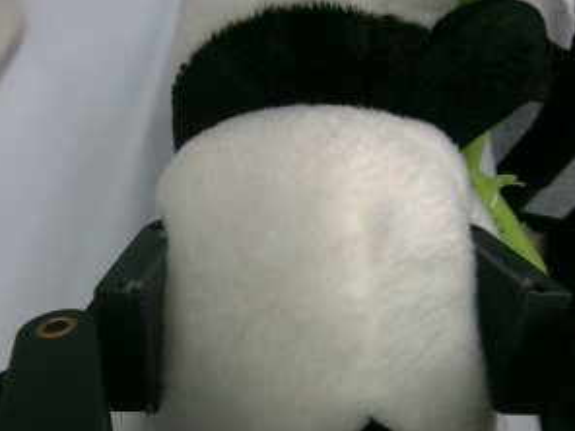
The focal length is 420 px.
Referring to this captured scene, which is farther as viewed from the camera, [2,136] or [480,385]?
[2,136]

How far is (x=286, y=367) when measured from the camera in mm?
73

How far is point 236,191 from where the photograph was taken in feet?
0.279

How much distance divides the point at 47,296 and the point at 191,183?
15.2 cm

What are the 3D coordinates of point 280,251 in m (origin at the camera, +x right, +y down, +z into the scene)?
(-0.001, 0.007, 0.078)

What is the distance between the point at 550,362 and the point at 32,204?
233mm

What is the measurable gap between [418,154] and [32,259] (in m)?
0.198

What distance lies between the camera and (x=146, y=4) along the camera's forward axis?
0.948ft

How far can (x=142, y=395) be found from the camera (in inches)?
2.91

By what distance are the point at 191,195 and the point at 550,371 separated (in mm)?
73

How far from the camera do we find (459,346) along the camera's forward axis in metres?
0.077

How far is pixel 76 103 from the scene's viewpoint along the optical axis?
0.248 meters

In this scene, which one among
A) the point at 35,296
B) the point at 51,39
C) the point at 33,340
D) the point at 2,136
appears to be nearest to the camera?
the point at 33,340

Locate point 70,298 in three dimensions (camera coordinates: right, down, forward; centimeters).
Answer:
(-10.6, 4.0, 20.1)

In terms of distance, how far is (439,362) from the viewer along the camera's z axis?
0.075 metres

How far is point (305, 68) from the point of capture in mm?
108

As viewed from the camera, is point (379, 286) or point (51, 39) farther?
point (51, 39)

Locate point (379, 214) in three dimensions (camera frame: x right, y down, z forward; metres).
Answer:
(0.017, 0.000, 0.079)

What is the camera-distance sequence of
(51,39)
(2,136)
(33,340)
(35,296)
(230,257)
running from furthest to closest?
(51,39) → (2,136) → (35,296) → (230,257) → (33,340)

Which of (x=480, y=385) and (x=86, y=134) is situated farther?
(x=86, y=134)

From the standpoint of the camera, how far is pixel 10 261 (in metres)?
0.204

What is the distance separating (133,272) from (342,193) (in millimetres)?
41
